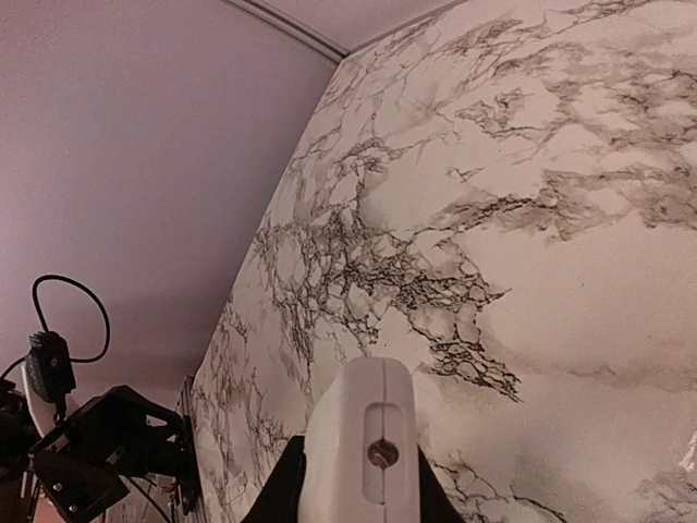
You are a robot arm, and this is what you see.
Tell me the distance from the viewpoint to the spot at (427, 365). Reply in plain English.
The camera sees the spot at (427, 365) at a depth of 21 cm.
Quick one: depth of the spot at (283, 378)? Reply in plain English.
In camera coordinates, the spot at (283, 378) has a depth of 36 cm.
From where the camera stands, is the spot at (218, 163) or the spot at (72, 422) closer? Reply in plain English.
Between the spot at (72, 422) and the spot at (218, 163), the nearer to the camera turns out to be the spot at (72, 422).
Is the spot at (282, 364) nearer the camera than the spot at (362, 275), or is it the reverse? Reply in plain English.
Between the spot at (282, 364) and the spot at (362, 275), the one closer to the camera is the spot at (362, 275).
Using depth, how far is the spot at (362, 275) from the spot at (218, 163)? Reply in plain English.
The distance from the spot at (362, 275) to the spot at (218, 163) is 45 cm.
